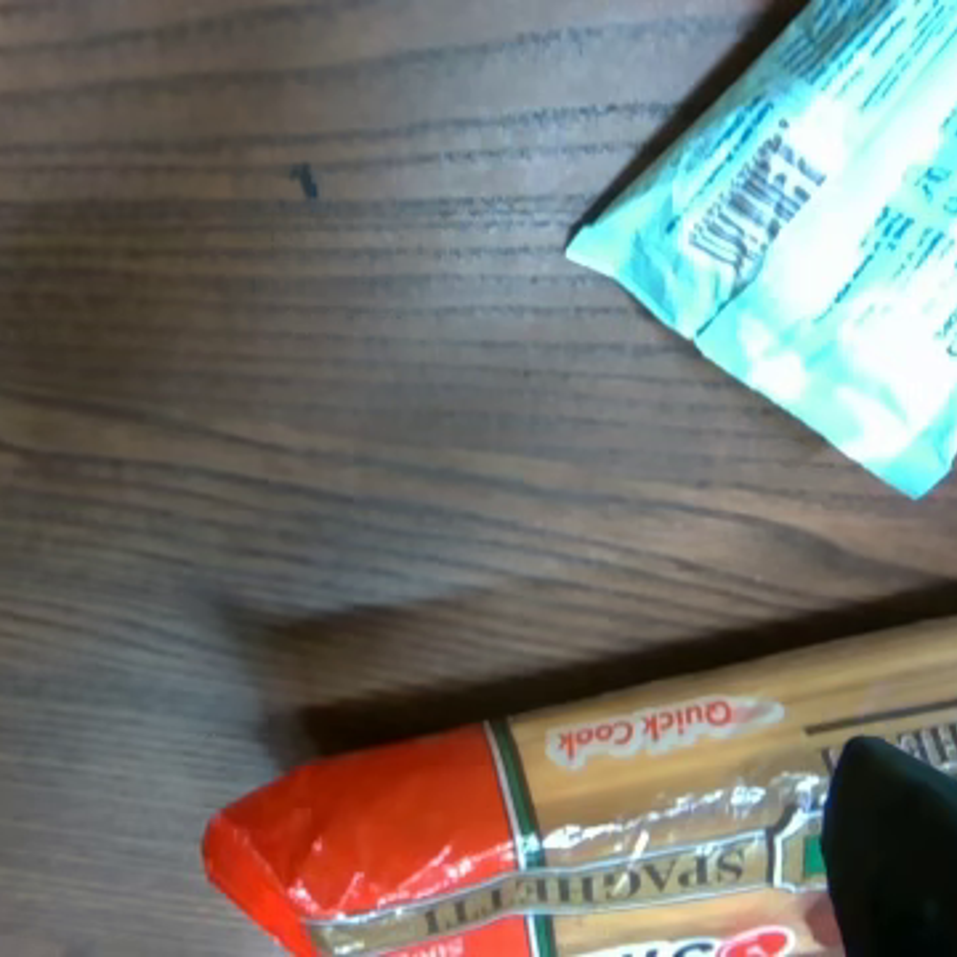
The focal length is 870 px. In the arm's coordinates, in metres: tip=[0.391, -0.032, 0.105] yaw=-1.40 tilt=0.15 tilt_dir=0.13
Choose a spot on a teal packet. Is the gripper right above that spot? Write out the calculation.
Teal packet: at (841, 235)
Where the gripper would land: (352, 481)
Gap right in the picture ≈ 0.090 m
Gap up in the picture ≈ 0.058 m
Picture right, in the arm's axes = (cos(yaw), sin(yaw)) = (cos(-1.40), sin(-1.40)) = (0.170, -0.985)
Picture up, in the arm's axes = (-sin(yaw), cos(yaw)) = (0.985, 0.170)
Move = gap right × picture right + gap up × picture up = 0.090 × (0.170, -0.985) + 0.058 × (0.985, 0.170) = (0.072, -0.079) m
Target = tip + move = (0.391, -0.032) + (0.072, -0.079) = (0.463, -0.111) m
Distance to move = √(0.072² + (-0.079)²) = 0.107 m
Lined up (within 0.02 m)? 0.107 ≥ 0.02, so no
